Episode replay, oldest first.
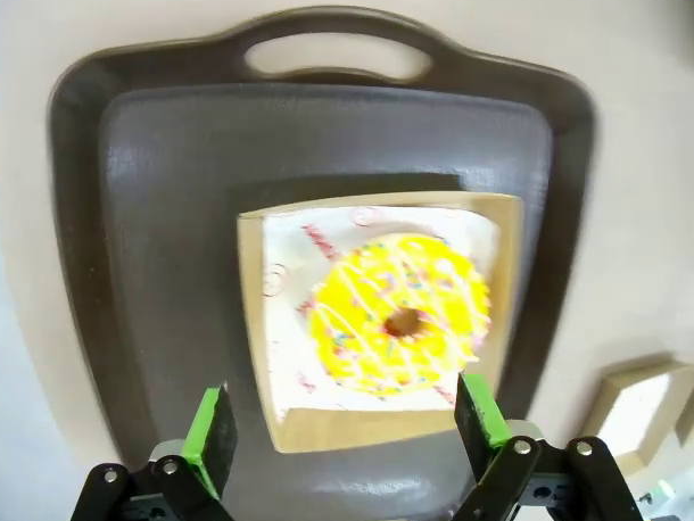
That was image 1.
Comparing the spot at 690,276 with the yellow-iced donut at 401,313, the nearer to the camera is the yellow-iced donut at 401,313.
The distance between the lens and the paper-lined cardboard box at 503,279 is 0.208 m.
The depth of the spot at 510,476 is 0.078 m.
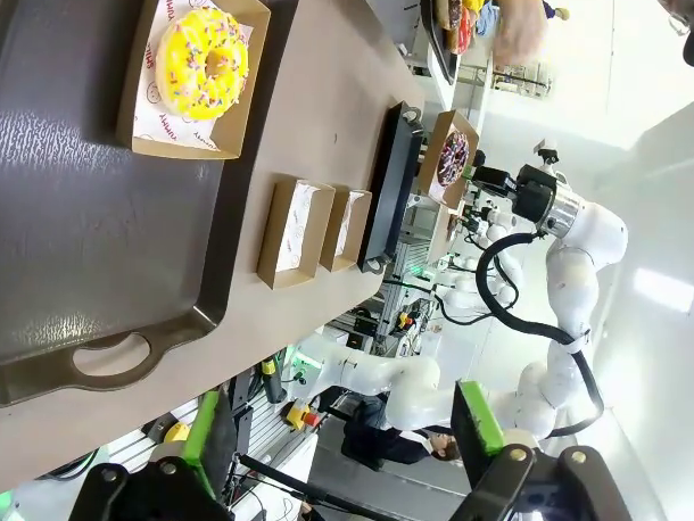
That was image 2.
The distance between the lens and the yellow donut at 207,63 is 0.290 m.
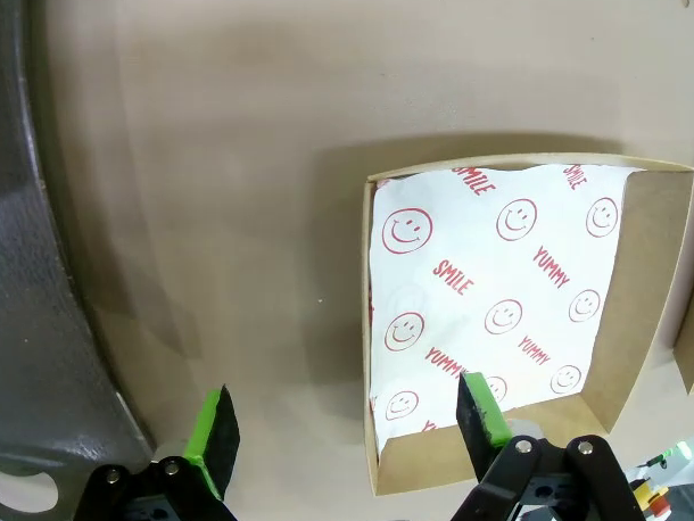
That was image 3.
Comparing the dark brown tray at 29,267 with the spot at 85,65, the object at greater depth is the dark brown tray at 29,267.
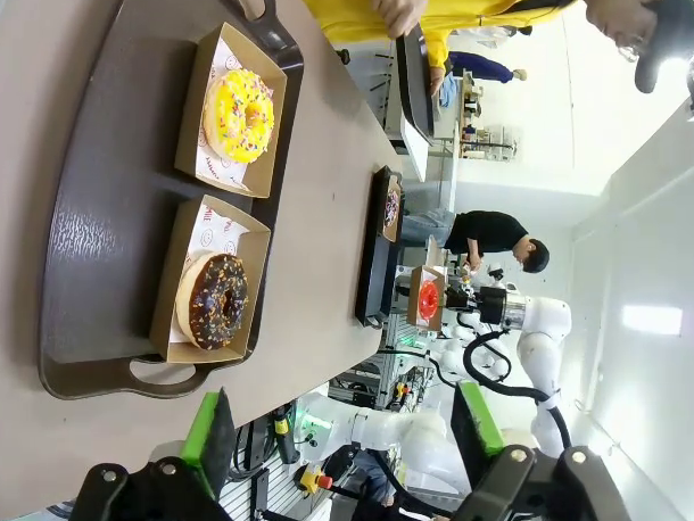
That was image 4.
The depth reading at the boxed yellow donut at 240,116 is 0.352 m.
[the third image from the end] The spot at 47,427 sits 0.252 m from the camera.
